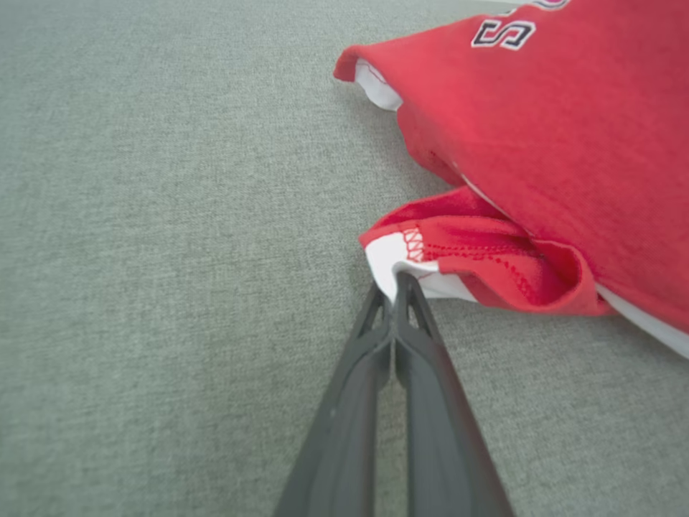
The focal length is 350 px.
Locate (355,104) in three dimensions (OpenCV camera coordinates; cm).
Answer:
(0.5, -7.3, 16.4)

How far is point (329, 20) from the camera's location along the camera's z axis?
0.705 ft

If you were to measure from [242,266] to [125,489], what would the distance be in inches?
2.57

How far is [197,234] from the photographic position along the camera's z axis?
0.127 m

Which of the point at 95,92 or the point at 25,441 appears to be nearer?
the point at 25,441

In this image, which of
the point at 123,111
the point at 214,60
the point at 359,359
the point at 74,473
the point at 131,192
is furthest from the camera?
the point at 214,60

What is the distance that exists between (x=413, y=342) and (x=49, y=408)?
3.97 inches

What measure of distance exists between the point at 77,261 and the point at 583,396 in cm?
16.8

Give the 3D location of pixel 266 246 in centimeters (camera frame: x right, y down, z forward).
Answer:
(-2.7, -0.4, 12.4)

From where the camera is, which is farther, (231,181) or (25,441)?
(231,181)

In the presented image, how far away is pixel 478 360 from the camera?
0.106m

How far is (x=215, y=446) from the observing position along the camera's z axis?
9.7 cm

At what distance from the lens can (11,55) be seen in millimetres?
189

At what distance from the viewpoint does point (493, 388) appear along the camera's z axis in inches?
4.04

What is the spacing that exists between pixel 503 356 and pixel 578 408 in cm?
2.7

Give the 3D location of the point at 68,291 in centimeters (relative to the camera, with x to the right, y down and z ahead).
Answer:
(-8.5, 1.0, 11.7)

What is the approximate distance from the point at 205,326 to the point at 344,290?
0.043 m

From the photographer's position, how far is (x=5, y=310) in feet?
0.374

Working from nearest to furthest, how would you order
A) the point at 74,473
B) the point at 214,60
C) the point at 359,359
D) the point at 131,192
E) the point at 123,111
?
the point at 359,359 → the point at 74,473 → the point at 131,192 → the point at 123,111 → the point at 214,60

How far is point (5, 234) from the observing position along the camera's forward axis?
0.127 meters

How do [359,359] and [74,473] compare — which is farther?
[74,473]

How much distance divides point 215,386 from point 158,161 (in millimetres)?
91

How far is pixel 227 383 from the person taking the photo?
104 millimetres
